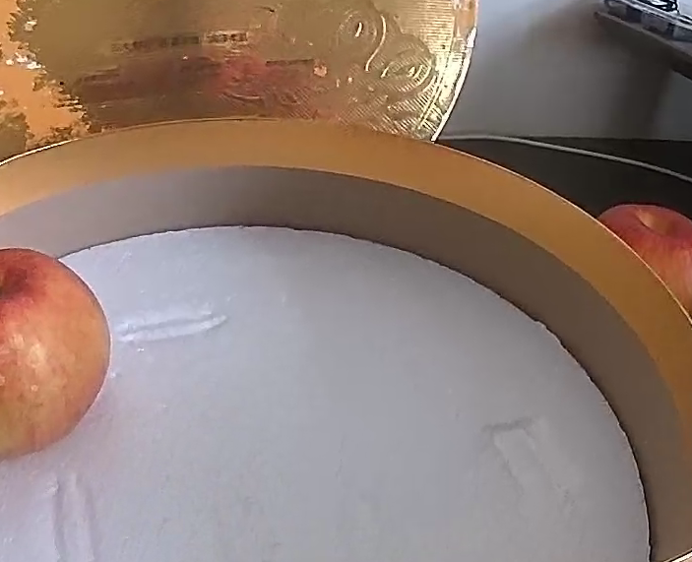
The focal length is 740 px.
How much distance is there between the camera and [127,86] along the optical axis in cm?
40.8

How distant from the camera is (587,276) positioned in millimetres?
326

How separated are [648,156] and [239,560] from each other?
558 millimetres

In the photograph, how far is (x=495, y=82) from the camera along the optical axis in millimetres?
613

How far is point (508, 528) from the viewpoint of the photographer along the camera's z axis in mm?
257

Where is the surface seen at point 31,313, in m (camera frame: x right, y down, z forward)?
(-0.113, 0.008, 0.249)

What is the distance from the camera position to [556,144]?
2.114 ft

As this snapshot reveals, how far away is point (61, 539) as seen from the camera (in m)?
0.241

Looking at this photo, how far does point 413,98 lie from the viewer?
0.452 m

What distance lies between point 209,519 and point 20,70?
11.37 inches

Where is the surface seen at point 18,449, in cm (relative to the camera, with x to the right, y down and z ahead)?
(-12.5, 5.8, 25.4)

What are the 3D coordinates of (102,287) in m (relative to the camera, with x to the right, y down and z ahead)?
(-0.127, 0.000, 0.373)

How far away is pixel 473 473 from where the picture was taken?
279mm

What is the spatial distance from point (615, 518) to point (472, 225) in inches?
6.85

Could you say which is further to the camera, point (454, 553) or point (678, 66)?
point (678, 66)

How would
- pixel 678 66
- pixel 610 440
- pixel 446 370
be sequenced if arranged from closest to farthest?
pixel 610 440 < pixel 446 370 < pixel 678 66

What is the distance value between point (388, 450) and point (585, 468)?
8.2 cm

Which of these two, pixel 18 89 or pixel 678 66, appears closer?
pixel 18 89

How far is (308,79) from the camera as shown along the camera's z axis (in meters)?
0.433

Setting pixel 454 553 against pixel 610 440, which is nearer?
pixel 454 553

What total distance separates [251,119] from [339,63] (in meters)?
0.070

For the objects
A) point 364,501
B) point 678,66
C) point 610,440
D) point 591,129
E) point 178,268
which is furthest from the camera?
point 591,129

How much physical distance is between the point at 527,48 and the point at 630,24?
9.5cm
